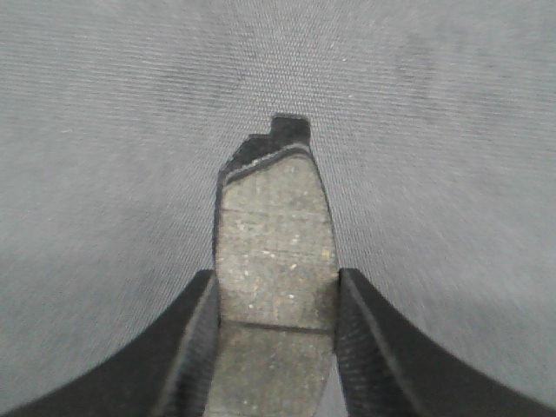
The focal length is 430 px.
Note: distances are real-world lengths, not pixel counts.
- dist the spot at pixel (389, 62) to the spot at pixel (144, 293)? Answer in a sentence.
- From the spot at pixel (389, 62) to the spot at pixel (144, 293) it is 177 mm.
- Roughly how far is the spot at pixel (32, 161) from the spot at pixel (175, 132) in the actual scene? Answer in a sentence.
- Measured point to point, the spot at pixel (32, 161) and the spot at pixel (175, 132) are 77 mm apart.
- the depth at the spot at pixel (543, 280)? Answer in a sentence.
- From the lens, the spot at pixel (543, 280) is about 223 mm away.
- What's the range from the camera to the spot at pixel (389, 62)? Tell me briefly.
- The depth of the spot at pixel (389, 62) is 224 mm.
- is the spot at pixel (144, 293) more distant from the lens than the spot at pixel (360, 307)
(yes/no)
- Yes
- What is the distance between the spot at pixel (56, 269) and the spot at pixel (543, 280), measured point to point? Answer in a sentence.
- The vector from the spot at pixel (56, 269) to the spot at pixel (543, 280) has a length of 254 mm.
- How far back from the lens is the spot at pixel (175, 132)? Tell me briefly.
- The spot at pixel (175, 132) sits 227 mm from the camera.
- How far away does the spot at pixel (56, 269) sit from the point where this was shot? Answer in a sentence.
- Measured from the camera, the spot at pixel (56, 269) is 229 mm away.
